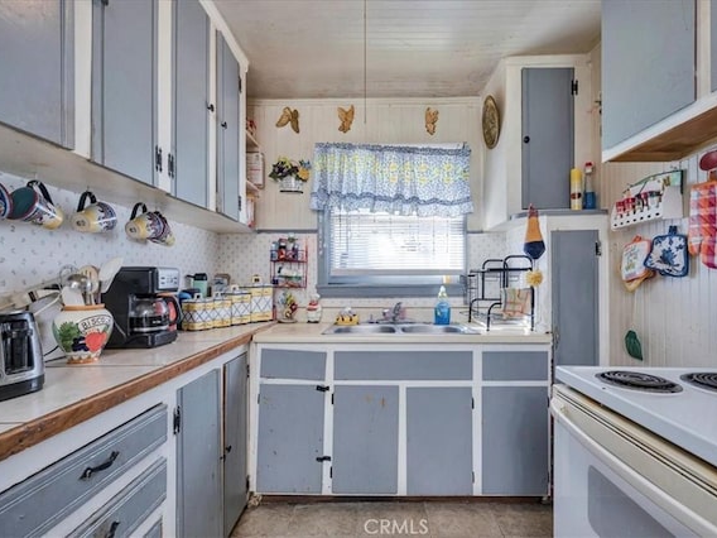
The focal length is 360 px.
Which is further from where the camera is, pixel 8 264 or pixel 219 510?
pixel 219 510

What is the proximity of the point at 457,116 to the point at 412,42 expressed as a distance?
75 centimetres

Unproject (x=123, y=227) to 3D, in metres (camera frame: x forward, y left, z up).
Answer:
(1.70, 1.08, 0.19)

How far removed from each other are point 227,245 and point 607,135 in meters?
2.37

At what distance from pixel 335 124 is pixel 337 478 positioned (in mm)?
2311

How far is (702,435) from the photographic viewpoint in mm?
680

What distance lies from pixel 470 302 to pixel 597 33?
1.73 meters

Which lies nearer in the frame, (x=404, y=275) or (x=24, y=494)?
(x=24, y=494)

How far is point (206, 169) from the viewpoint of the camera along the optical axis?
1.81 m

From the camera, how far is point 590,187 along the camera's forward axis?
2113 mm

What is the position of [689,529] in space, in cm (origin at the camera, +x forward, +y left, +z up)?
(63, -60, -47)

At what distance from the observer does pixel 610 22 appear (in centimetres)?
142

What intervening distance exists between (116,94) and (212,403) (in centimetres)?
116

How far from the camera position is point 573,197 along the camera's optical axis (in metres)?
2.06

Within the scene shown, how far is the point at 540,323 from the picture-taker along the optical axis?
2.02m

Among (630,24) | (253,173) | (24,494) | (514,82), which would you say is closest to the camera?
(24,494)

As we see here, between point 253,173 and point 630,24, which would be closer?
point 630,24

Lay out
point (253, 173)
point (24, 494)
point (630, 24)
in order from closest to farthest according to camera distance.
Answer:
point (24, 494) → point (630, 24) → point (253, 173)

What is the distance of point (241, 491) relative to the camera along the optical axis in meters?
1.82

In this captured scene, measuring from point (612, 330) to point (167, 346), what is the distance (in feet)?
7.24

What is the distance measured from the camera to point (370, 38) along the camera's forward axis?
205cm

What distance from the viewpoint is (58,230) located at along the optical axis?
136cm

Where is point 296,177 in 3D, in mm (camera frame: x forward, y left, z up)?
(2696, 459, 677)
